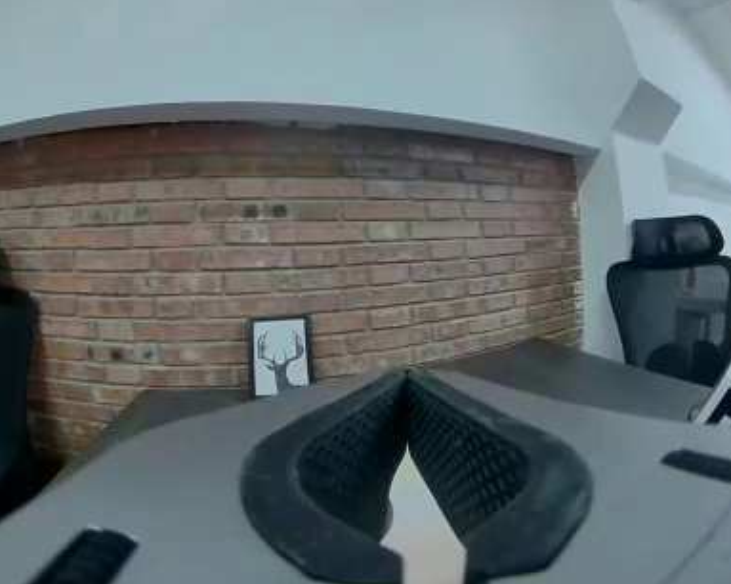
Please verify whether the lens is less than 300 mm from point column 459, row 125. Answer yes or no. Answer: no
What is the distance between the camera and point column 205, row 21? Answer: about 459 mm
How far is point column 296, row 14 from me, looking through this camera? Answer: about 497 mm
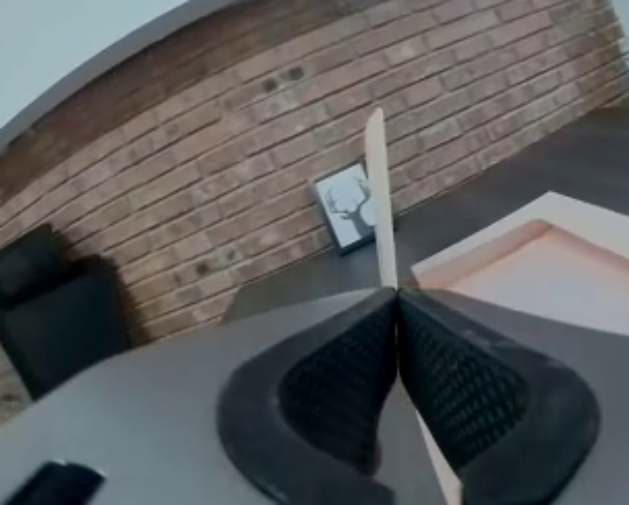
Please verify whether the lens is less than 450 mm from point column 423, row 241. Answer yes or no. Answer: no
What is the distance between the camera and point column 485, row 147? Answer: about 705 mm
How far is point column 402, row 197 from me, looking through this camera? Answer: about 774 mm
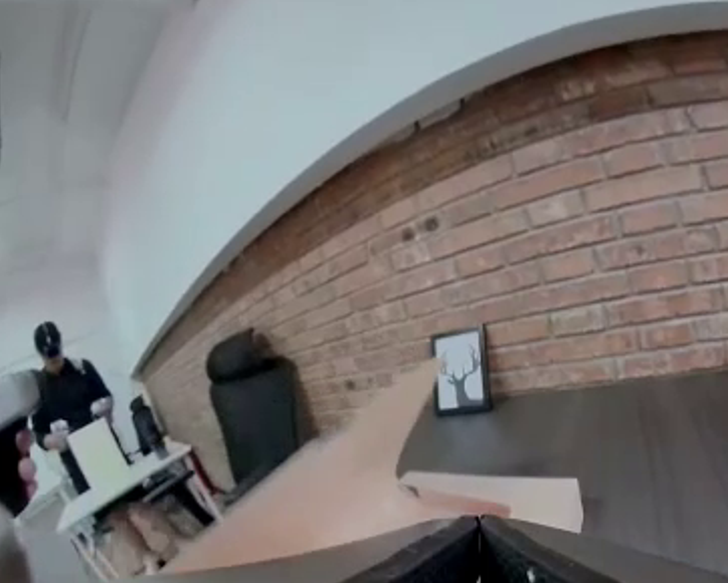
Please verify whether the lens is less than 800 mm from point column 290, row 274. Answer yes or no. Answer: no
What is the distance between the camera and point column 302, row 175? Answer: about 829 mm
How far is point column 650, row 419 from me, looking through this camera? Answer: about 298 mm
